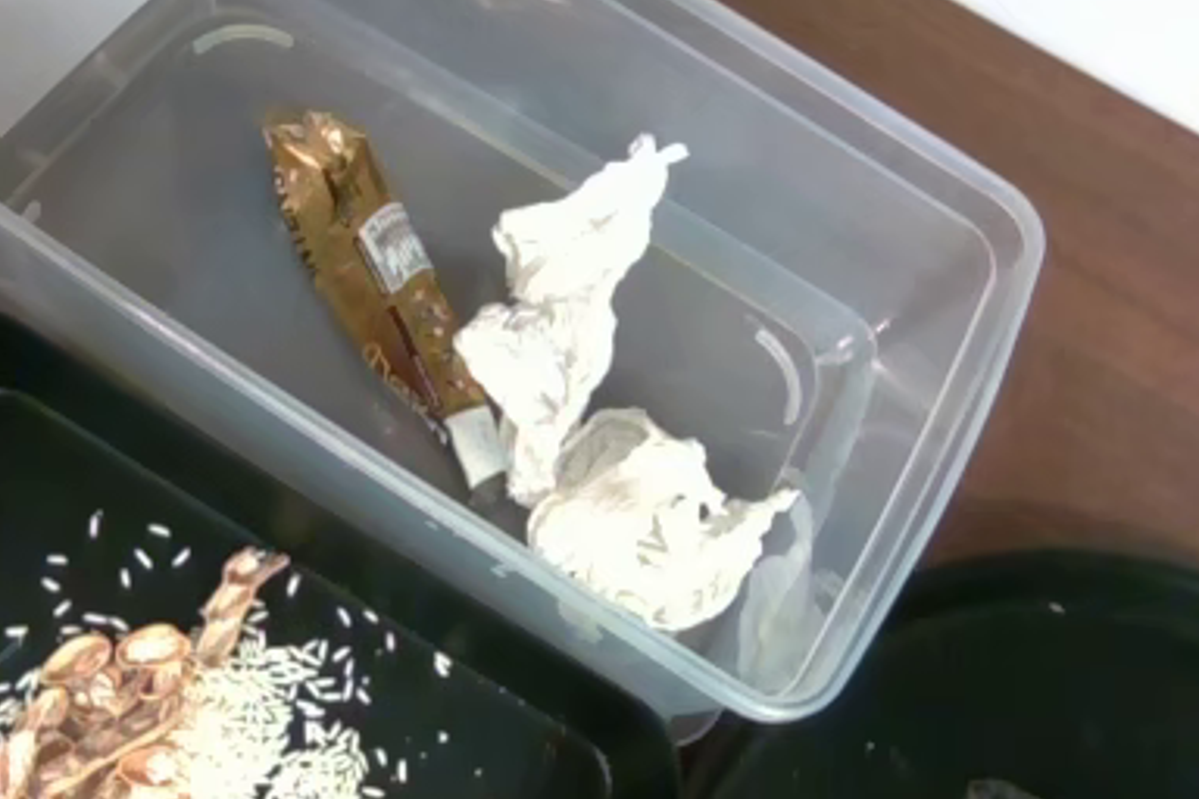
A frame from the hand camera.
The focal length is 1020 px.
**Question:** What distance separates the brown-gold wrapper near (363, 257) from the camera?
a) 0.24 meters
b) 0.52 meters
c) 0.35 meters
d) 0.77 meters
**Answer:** c

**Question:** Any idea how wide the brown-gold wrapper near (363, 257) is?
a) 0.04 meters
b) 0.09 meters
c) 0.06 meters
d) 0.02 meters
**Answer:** a

